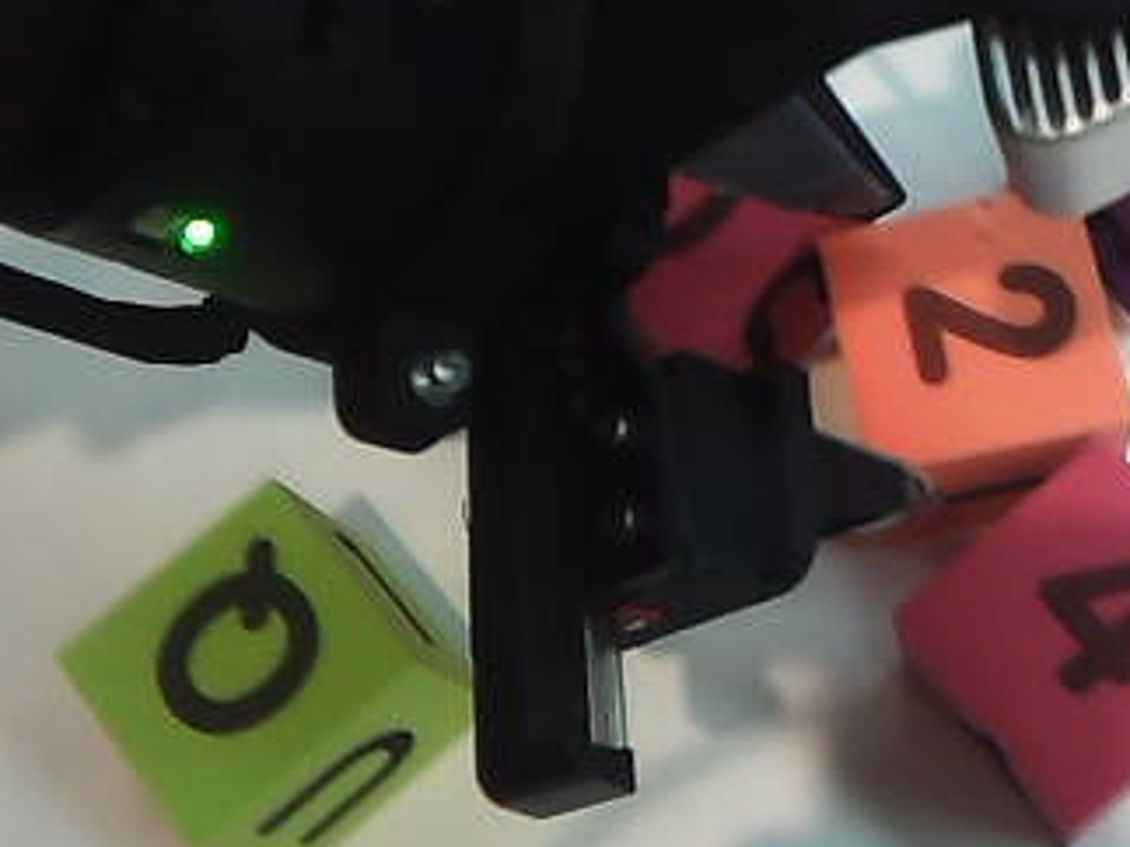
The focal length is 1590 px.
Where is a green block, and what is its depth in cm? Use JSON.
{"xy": [274, 680], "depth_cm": 29.3}
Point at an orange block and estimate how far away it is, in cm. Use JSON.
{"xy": [967, 306], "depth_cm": 30.0}
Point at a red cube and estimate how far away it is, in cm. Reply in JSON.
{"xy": [1089, 635], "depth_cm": 27.8}
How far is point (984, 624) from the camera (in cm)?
28.1
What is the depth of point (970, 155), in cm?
36.5
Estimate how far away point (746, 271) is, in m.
0.309
